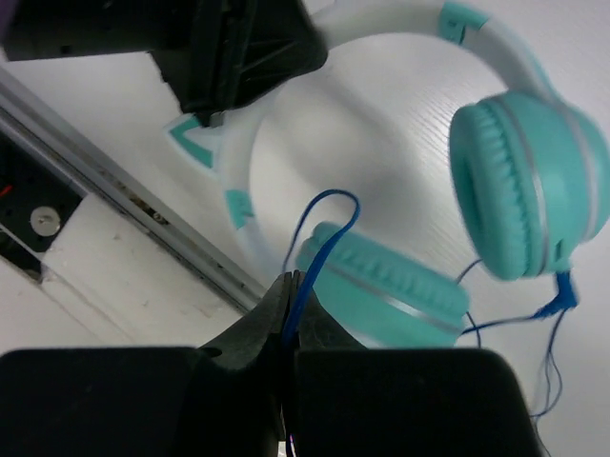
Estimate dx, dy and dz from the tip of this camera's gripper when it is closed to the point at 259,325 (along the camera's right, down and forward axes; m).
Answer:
(-0.006, 0.004, -0.058)

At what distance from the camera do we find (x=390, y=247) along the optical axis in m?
0.334

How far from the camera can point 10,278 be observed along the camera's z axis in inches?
14.89

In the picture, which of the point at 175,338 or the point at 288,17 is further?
the point at 175,338

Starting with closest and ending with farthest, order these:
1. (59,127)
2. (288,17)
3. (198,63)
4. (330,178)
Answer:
(198,63)
(288,17)
(330,178)
(59,127)

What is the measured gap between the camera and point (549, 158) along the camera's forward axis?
0.149 m

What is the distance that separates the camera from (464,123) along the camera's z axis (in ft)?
0.563

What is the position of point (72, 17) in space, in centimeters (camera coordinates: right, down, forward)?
(-7.1, -6.5, 11.3)

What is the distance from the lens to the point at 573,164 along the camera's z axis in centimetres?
14.9

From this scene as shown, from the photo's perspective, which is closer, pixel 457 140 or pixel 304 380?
pixel 304 380

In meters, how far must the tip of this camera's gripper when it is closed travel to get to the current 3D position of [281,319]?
0.054

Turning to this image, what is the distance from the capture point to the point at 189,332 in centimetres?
35.8

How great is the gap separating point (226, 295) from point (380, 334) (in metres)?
0.216

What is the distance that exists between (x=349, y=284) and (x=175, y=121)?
0.476ft

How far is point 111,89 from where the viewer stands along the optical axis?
347mm

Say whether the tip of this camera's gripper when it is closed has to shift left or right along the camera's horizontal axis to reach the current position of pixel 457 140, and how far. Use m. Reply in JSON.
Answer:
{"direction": "right", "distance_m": 0.079}

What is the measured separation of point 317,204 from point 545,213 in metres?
0.207

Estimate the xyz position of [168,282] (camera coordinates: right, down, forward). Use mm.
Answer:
(-131, 48, 356)

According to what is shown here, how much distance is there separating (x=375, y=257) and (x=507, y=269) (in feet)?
0.194

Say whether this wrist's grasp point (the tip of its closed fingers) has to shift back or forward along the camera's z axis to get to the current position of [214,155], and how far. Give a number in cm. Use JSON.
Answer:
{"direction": "forward", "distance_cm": 6.8}

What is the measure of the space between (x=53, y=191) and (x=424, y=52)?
1.186 feet

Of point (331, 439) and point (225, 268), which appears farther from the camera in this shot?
point (225, 268)

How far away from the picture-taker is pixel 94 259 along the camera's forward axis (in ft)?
1.185

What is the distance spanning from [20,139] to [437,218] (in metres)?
0.396

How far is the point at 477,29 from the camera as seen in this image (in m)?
0.183

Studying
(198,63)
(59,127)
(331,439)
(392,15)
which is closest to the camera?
(331,439)

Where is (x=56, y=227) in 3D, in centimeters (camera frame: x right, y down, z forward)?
(-24.0, -0.4, 35.8)
